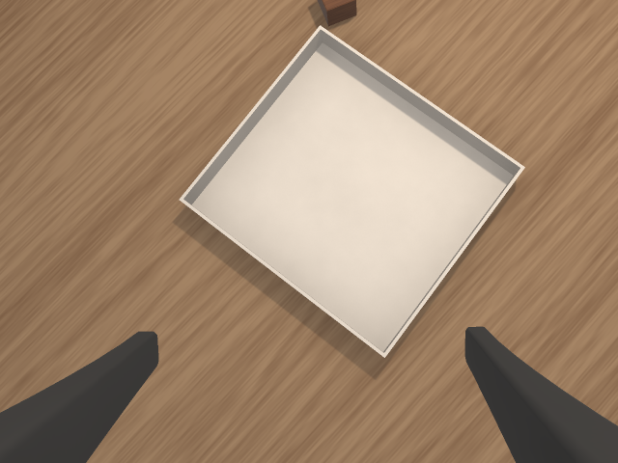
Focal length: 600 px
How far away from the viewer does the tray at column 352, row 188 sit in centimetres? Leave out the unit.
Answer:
47.7
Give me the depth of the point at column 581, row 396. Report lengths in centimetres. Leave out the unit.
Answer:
43.9
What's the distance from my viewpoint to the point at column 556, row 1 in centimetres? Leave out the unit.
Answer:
49.1
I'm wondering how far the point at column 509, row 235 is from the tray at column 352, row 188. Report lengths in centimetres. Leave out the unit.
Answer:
12.9
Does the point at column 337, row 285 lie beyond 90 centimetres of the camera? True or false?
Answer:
false
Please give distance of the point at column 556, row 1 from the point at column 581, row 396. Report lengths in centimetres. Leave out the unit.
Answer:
32.1
